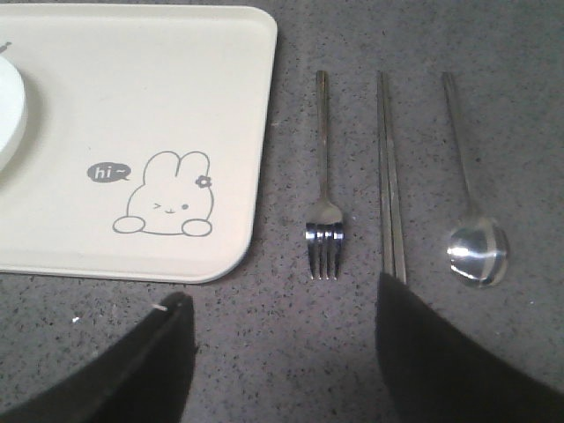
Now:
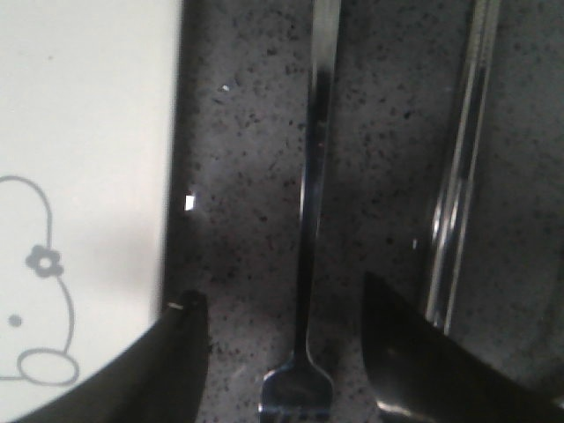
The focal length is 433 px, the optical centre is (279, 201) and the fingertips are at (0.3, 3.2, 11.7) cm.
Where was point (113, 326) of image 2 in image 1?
[232, 206]
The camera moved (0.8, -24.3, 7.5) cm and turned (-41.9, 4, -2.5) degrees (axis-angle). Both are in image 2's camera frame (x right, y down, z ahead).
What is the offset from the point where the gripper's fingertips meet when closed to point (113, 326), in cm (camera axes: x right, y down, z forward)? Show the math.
Same point in image 1: (232, 206)
Lens distortion: small
With the camera's turn undone = (232, 206) rotated by (41.9, -4, 2.5) degrees = (187, -185)
Disparity in y = -185 - 326 = -511 px
Pixels from centre = -185 - 201 = -386 px
Depth = (focal length * move down - pixels from centre * move ahead) / disparity = (433 * (-24.3) - (-386) * 7.5) / (-511) = (-10521.9 - (-2895)) / (-511) = -7626.9 / (-511) = 14.9 cm
Right of the camera = (x - centre x) * depth / focal length = (113 - 279) * 14.9 / 433 = -5.7 cm
Down from the camera = (y - centre y) * depth / focal length = (326 - 201) * 14.9 / 433 = 4.3 cm
From the fingertips = (right, down, depth) - fingertips = (-5.7, 4.3, 14.9) - (0.3, 3.2, 11.7) = (-6.0, 1.1, 3.2) cm
Would the fingertips close on that exact spot? no
